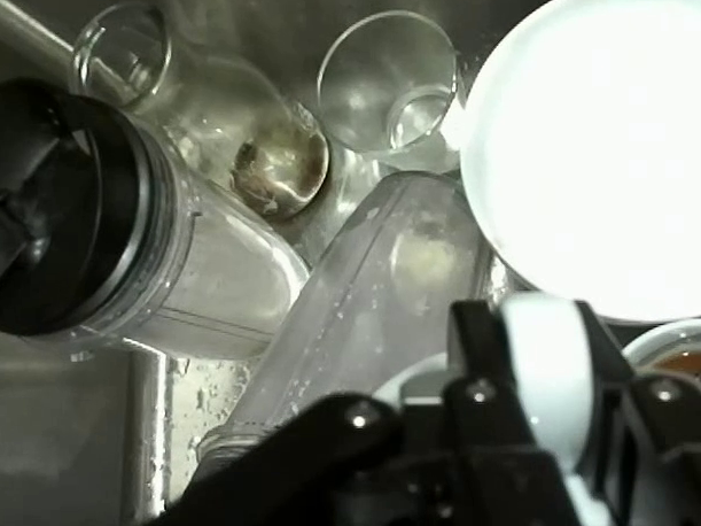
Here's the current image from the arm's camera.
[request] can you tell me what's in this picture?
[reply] a robot gripper is over a metal sink holding clear glasses, plastic bottles or cups, and some white dishes.
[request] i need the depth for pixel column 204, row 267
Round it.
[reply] Roughly 0.38 meters.
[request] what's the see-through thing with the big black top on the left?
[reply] it's a clear plastic bottle or blender cup with a black lid.
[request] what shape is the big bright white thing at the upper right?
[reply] round, like a circle
